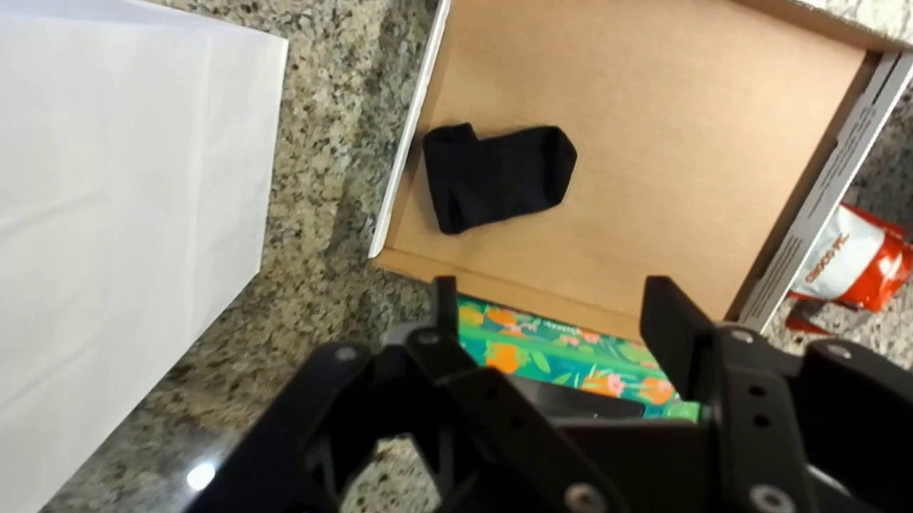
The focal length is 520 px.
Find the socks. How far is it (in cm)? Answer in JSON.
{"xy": [502, 177], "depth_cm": 49.5}
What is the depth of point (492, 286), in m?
0.530
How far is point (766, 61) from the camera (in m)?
0.478
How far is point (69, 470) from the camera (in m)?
0.273
